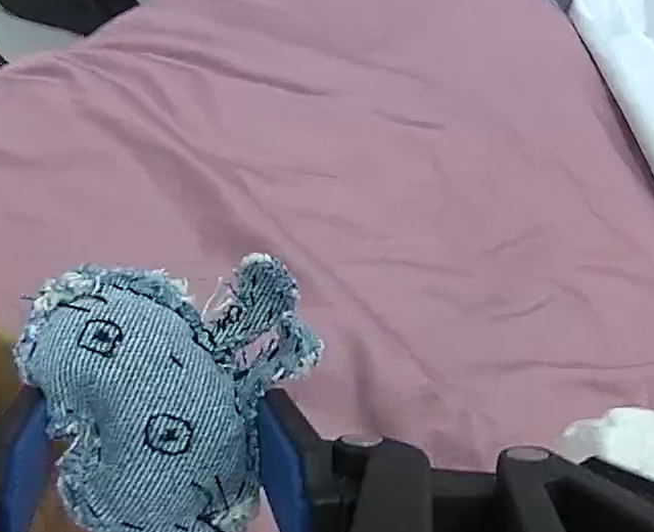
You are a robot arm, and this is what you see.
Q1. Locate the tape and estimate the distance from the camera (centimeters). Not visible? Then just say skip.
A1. skip

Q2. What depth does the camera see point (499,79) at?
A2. Approximately 46.2 cm.

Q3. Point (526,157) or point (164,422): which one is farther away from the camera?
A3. Point (526,157).

